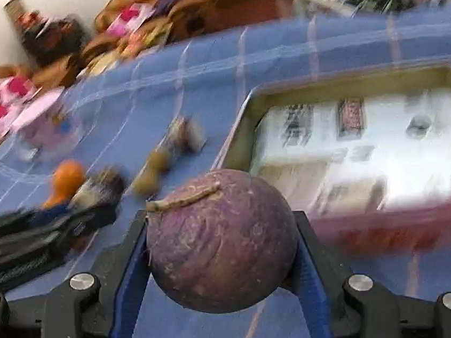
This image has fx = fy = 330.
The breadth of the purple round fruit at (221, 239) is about four centimetres.
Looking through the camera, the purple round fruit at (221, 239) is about eight centimetres away.
